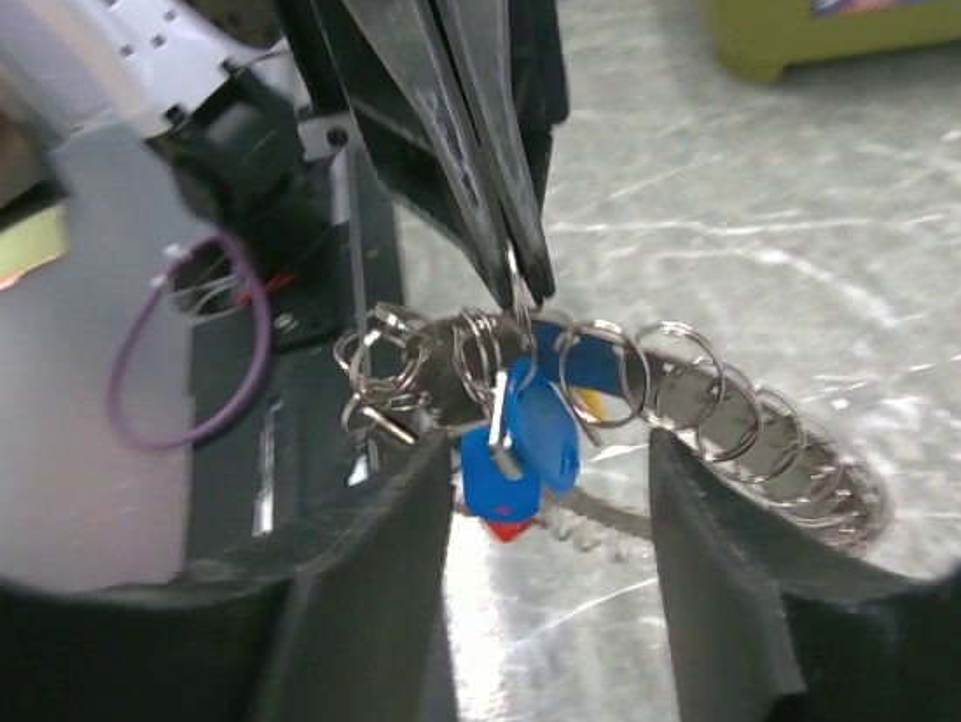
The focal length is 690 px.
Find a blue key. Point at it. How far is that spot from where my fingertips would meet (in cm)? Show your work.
Where the fingertips would meet: pixel (547, 444), depth ≈ 14.9 cm
Blue key: pixel (542, 427), depth ≈ 15.4 cm
Forward = object depth - fingertip depth = 15.4 - 14.9 = 0.5 cm
Right of the fingertips ≈ -0.1 cm
Down from the fingertips ≈ -0.3 cm
Distance = √(forward² + right² + down²) = √(0.5² + (-0.1)² + (-0.3)²) = 0.6 cm
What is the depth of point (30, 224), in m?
0.62
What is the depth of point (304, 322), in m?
0.50
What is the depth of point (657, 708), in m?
0.34
